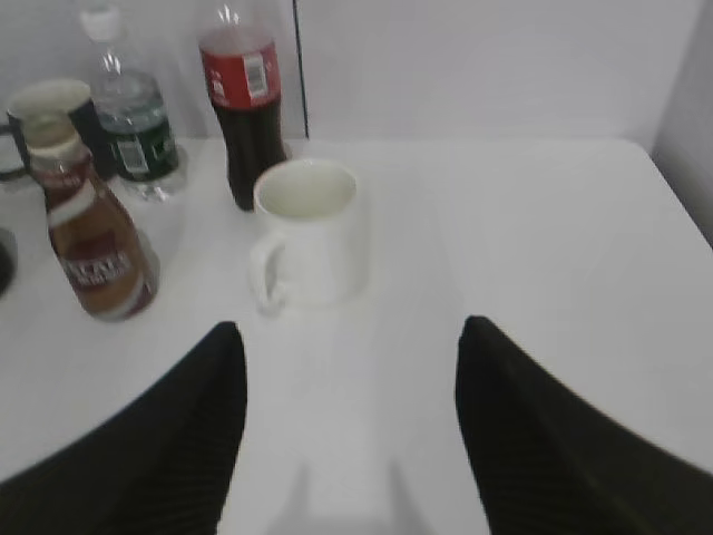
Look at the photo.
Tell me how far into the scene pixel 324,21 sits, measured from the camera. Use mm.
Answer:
532 millimetres
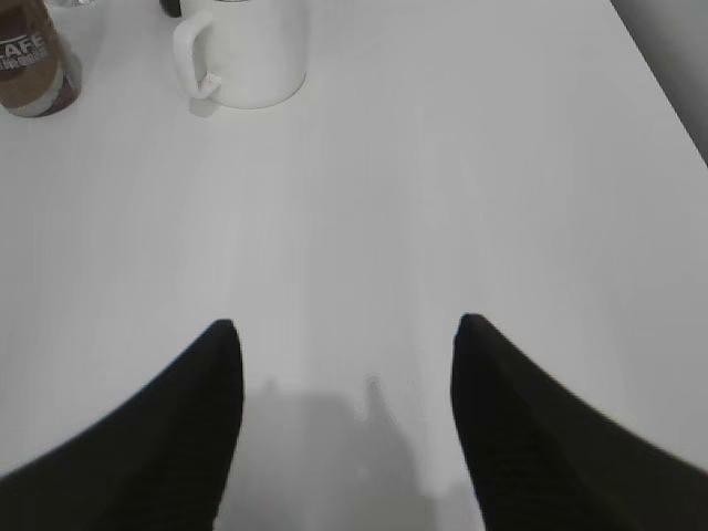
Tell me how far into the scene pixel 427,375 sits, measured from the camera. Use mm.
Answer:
289 millimetres
